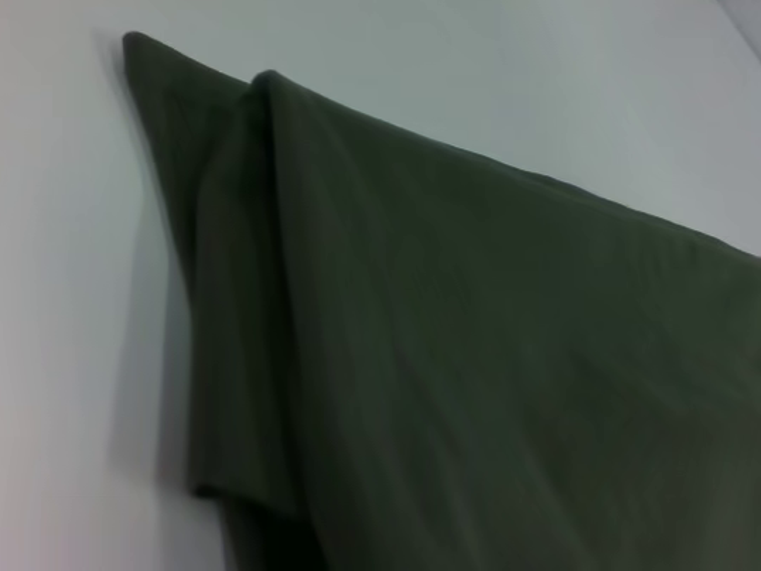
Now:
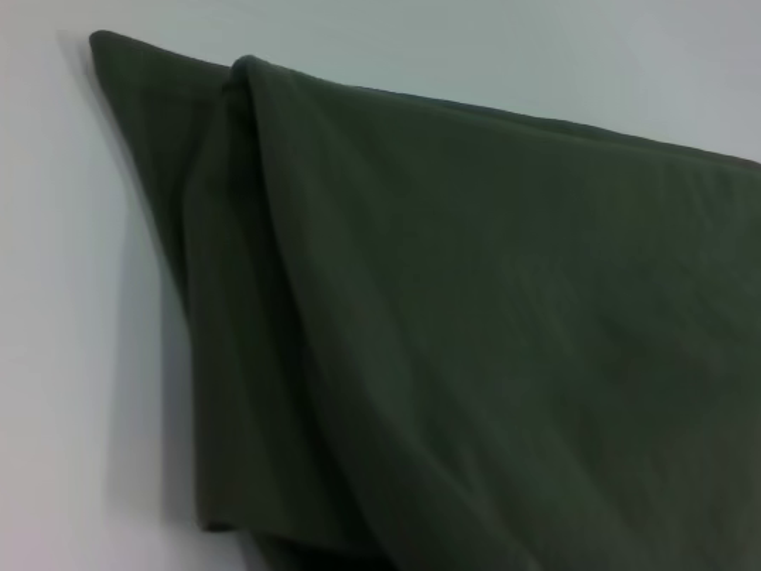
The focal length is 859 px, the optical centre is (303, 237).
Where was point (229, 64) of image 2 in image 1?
[248, 79]
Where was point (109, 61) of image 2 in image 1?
[139, 61]
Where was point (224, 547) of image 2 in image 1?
[205, 513]
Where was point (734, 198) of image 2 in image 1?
[700, 268]
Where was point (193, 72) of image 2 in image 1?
[214, 82]
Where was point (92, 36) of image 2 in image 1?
[125, 36]
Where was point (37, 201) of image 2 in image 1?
[63, 178]
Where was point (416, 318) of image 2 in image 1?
[401, 333]
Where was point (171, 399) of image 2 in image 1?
[171, 375]
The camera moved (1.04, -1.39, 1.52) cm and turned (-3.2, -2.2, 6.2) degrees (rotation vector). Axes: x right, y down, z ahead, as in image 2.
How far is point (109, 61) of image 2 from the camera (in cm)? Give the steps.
In image 1: (139, 61)
Lens distortion: small
Without the rotation = (139, 61) rotated by (3.2, 2.2, -6.2) degrees = (150, 29)
Disparity in x = 150 - 109 = 41 px
Pixels from centre = 150 - 303 = -153 px
Depth = (focal length × move right - pixels from centre × move ahead) / disparity = (859 × 1.04 - (-153) × 1.52) / 41 = (893.36 - (-232.56)) / 41 = 1125.92 / 41 = 27.5 cm
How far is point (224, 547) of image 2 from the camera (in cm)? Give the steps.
In image 1: (205, 513)
Lens distortion: small
Without the rotation = (205, 513) rotated by (3.2, 2.2, -6.2) degrees = (267, 467)
Disparity in y = 467 - 547 = -80 px
Pixels from centre = 467 - 237 = 230 px
Depth = (focal length × move down - pixels from centre × move ahead) / disparity = (859 × (-1.39) - 230 × 1.52) / (-80) = (-1194.01 - 349.6) / (-80) = -1543.61 / (-80) = 19.3 cm
